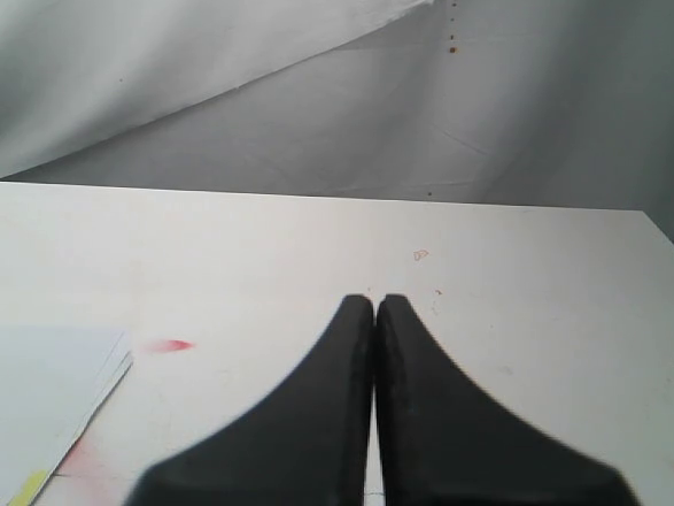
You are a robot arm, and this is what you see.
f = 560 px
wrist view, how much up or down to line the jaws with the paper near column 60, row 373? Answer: down 17.2 centimeters
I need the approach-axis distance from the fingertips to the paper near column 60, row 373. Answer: 23.3 centimeters
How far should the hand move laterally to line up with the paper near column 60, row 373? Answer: left 21.1 centimeters
